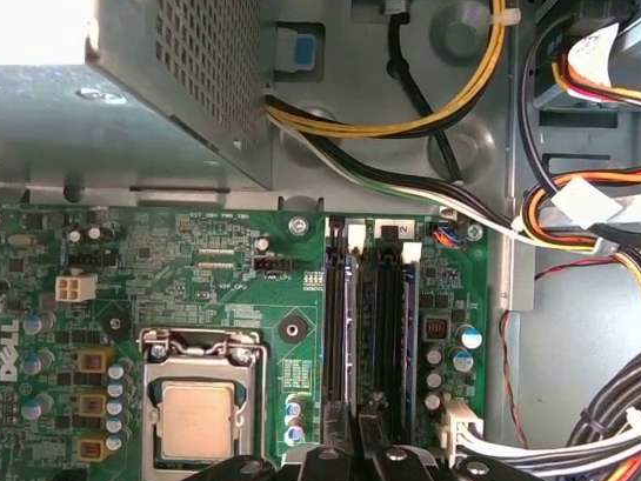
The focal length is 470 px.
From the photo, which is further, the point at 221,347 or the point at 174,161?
the point at 221,347

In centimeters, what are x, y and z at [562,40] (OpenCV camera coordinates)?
(7.6, -6.3, 14.4)

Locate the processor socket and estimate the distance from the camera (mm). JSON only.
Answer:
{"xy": [198, 416], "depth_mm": 190}

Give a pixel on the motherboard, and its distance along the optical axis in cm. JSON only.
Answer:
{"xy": [186, 269], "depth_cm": 19.6}

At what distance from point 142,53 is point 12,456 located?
0.675 ft

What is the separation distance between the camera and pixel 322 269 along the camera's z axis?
0.631 feet

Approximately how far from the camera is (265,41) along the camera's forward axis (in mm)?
176

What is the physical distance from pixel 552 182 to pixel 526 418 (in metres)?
0.120

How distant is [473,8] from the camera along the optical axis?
0.661ft

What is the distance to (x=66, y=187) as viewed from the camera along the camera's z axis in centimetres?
20.2

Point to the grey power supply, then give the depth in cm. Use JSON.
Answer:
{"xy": [126, 58], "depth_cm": 6.3}

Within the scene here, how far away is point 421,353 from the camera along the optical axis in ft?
0.604

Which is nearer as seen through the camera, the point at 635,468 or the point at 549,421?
the point at 635,468

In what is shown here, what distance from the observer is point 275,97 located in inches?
7.92

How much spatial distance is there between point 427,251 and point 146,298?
0.119m

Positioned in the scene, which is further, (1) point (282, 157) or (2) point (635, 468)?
(1) point (282, 157)

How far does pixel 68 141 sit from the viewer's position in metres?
0.105

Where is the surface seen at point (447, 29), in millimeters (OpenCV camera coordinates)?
(56, -92, 202)

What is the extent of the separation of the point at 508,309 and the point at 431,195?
61 millimetres

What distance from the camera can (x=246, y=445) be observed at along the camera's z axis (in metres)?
0.189
